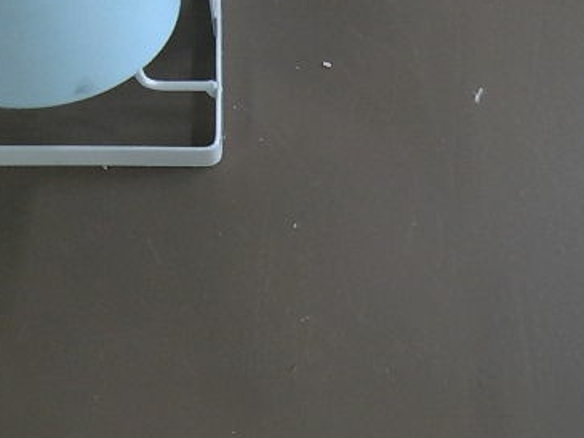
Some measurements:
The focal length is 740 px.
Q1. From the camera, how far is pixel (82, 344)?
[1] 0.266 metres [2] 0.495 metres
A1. [1]

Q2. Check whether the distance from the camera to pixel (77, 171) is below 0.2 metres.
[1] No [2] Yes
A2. [1]

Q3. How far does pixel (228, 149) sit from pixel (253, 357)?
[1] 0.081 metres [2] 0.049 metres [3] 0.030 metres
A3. [1]

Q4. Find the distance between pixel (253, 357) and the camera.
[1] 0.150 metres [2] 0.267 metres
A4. [2]

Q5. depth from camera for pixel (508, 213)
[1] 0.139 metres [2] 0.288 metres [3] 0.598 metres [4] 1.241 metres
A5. [2]

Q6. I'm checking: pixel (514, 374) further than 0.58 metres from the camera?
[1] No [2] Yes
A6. [1]

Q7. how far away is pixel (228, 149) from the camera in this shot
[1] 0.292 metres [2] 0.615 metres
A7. [1]

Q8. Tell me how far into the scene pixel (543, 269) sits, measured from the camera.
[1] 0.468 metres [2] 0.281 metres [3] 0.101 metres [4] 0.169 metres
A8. [2]

